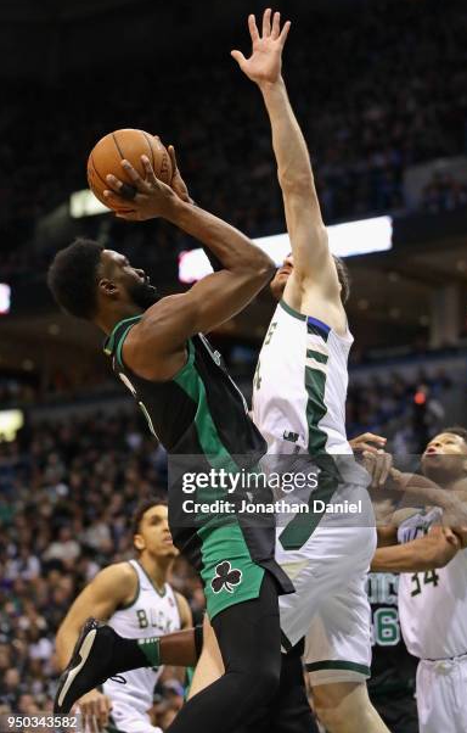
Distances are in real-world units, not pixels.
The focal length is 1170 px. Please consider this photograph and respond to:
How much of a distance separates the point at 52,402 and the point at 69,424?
1.62m

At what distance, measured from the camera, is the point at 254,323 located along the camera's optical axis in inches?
1058

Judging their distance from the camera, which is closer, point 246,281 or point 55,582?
point 246,281

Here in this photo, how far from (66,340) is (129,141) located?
25.7 metres

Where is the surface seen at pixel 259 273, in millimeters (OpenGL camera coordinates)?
(94, 335, -4230)

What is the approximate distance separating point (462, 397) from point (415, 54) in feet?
31.7

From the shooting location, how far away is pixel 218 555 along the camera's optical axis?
4.14 meters

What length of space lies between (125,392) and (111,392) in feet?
2.16

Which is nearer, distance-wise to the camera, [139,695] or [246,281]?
[246,281]

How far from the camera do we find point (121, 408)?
24660 mm

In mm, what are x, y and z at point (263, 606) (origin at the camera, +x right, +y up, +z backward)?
(102, -824, -4027)

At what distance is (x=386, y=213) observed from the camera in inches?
854

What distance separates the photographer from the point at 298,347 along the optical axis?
190 inches

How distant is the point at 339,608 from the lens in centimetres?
475

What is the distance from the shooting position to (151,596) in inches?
279

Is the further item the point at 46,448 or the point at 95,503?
the point at 46,448

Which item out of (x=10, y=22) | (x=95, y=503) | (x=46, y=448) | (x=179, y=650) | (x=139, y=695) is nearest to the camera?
(x=179, y=650)

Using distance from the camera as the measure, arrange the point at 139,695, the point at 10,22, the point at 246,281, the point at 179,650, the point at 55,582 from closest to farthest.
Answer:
the point at 246,281 → the point at 179,650 → the point at 139,695 → the point at 55,582 → the point at 10,22

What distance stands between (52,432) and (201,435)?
20.4 metres

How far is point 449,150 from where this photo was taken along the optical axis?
22681mm

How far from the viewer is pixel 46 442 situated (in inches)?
932

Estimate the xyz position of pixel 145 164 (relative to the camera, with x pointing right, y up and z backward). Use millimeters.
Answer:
(-323, 738, -4301)

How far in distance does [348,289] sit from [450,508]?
1.11 m
